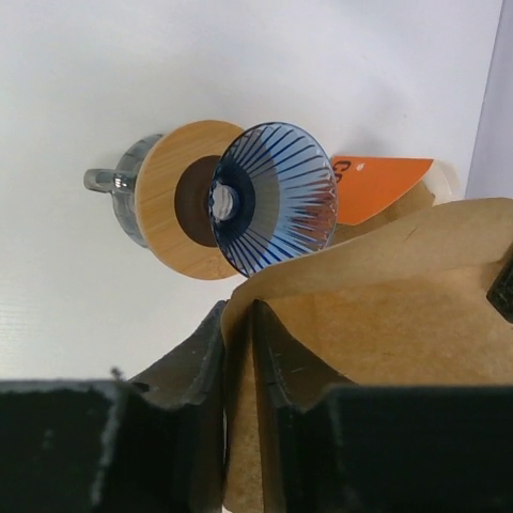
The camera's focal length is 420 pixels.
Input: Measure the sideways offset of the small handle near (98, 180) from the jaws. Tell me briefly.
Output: Estimate: 108 mm left.
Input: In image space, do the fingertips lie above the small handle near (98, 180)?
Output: No.
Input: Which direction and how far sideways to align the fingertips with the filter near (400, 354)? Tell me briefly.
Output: I'd say 56 mm right.
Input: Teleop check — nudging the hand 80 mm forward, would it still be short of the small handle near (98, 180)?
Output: yes
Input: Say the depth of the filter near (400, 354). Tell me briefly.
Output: Somewhere near 147 mm.
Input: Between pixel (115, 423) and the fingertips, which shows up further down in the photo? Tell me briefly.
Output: Pixel (115, 423) is further down in the photo.
